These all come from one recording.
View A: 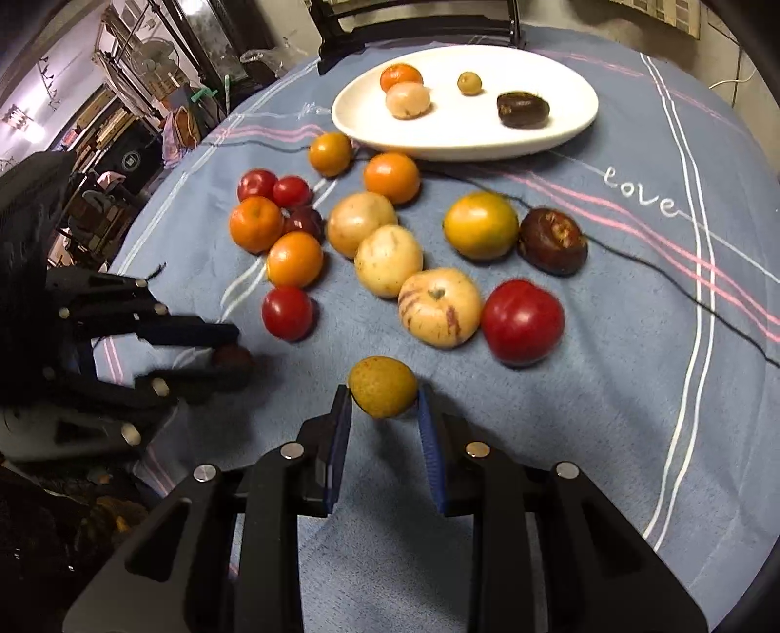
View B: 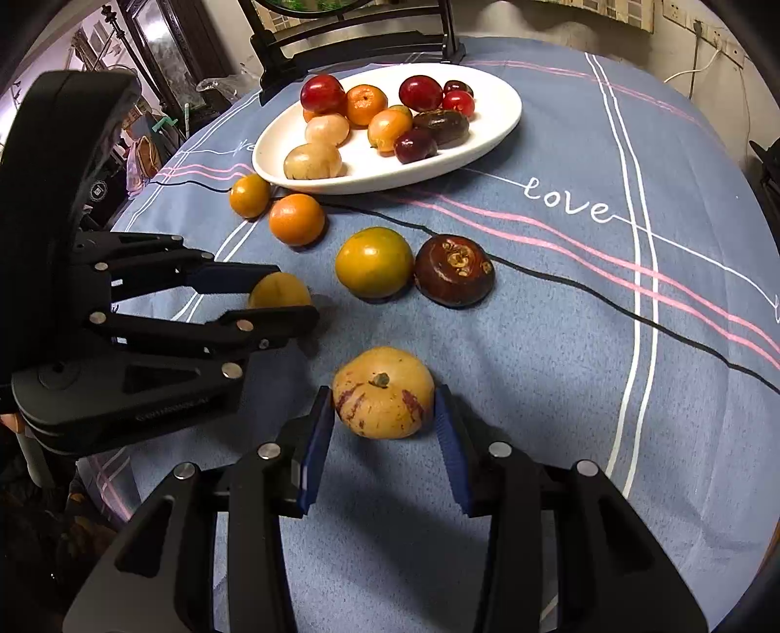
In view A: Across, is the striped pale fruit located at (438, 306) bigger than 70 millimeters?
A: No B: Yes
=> A
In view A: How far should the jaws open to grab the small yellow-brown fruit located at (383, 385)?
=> 26 millimeters
